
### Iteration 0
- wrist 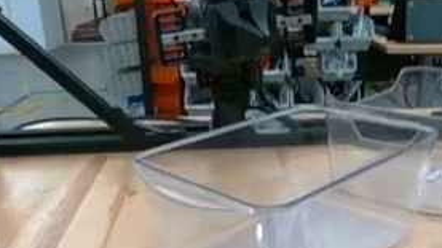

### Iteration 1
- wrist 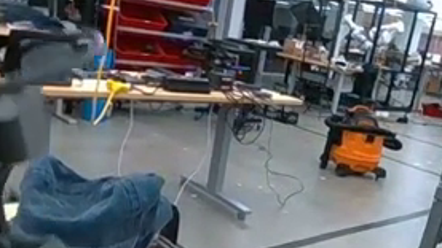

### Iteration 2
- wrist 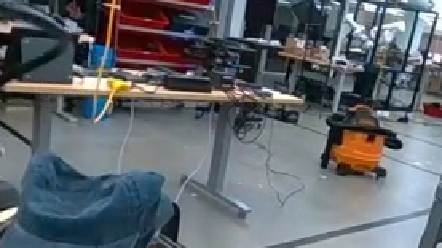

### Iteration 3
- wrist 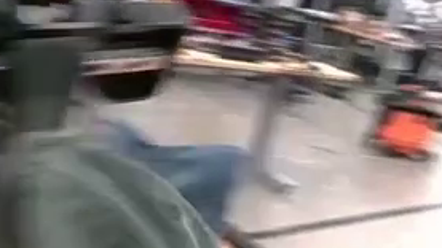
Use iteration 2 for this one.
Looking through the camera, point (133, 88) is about two hundred sixty centimetres away.
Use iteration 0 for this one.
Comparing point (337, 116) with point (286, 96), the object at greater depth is point (286, 96).
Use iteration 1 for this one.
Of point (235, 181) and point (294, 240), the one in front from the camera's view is point (294, 240).
